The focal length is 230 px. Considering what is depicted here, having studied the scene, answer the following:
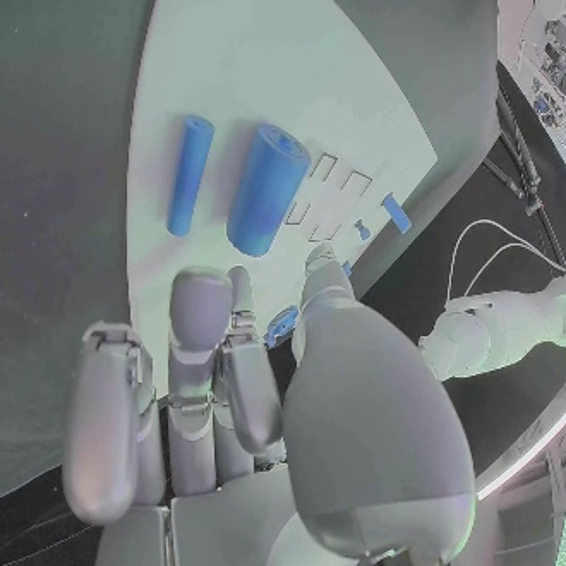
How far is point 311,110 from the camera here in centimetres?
13.1

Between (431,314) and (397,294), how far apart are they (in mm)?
139

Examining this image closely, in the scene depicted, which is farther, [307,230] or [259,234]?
[307,230]

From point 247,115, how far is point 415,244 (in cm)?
76.0

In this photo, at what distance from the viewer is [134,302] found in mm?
148

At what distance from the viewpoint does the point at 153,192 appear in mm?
108

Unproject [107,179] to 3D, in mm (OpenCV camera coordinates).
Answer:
(-82, -42, 90)

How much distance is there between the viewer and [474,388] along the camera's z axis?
751 millimetres

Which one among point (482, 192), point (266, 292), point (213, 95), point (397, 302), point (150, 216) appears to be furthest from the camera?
point (397, 302)

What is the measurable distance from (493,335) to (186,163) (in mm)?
437

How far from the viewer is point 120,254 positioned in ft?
0.40

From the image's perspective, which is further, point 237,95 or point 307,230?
point 307,230

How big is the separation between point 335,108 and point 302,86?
0.110 ft

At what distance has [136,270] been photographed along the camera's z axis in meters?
0.13

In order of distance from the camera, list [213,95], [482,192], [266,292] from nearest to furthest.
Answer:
1. [213,95]
2. [266,292]
3. [482,192]

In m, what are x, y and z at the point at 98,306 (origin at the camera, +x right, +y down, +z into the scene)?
(-0.127, 0.008, 0.132)

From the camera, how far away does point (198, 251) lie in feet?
0.52

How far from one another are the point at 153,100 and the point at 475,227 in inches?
32.32

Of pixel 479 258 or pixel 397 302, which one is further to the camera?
pixel 397 302

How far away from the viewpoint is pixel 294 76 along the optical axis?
10.8 centimetres

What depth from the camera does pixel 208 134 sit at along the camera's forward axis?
0.302ft

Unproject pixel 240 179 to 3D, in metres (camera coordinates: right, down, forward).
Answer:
(-0.023, -0.047, 0.127)

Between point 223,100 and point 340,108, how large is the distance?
0.08 m
